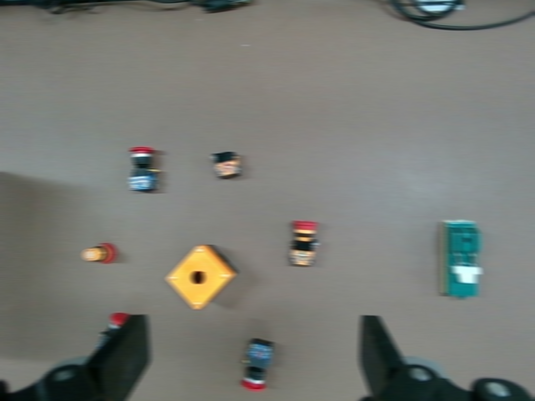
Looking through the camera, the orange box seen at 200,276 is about 58.7 cm away.
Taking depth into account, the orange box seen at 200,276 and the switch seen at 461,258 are 41.8 cm apart.
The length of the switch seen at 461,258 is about 12.4 cm.
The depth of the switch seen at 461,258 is 56.8 cm.
